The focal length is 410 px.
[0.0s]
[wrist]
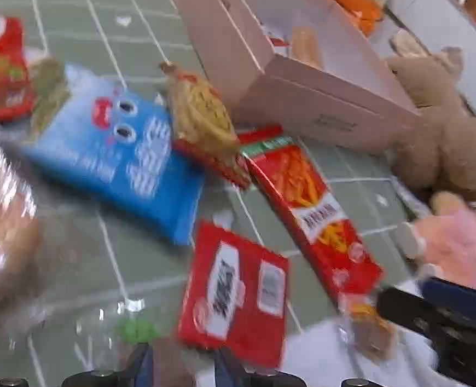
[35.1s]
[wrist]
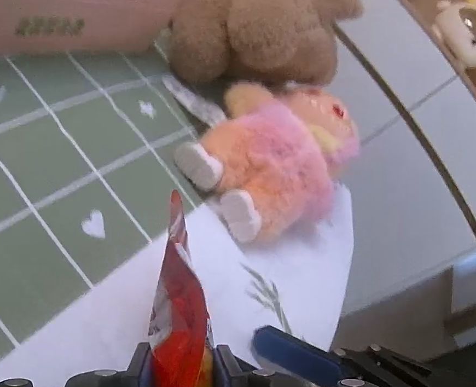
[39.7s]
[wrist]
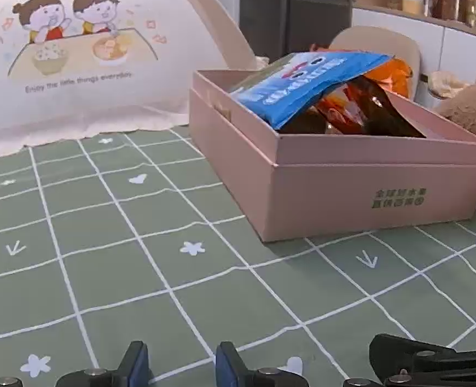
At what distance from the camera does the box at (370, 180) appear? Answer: 24.9 centimeters
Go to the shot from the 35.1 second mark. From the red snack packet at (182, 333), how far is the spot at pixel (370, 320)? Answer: 187.7 centimeters
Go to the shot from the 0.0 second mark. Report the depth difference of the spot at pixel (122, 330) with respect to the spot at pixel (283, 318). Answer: -4.8 centimeters
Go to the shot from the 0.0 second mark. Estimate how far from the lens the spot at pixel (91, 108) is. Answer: 21.7 centimeters
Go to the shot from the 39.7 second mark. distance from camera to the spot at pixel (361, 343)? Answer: 18.0 centimeters
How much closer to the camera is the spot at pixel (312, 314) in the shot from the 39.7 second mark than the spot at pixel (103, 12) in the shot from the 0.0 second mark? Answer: 11.5 centimeters
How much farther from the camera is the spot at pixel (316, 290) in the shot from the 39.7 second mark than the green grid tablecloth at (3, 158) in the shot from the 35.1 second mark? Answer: 3.0 centimeters
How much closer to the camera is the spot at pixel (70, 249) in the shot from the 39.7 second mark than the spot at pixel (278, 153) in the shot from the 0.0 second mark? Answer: 7.0 centimeters
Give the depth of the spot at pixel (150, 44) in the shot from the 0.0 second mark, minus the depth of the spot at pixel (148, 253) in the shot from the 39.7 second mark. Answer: 8.4 centimeters
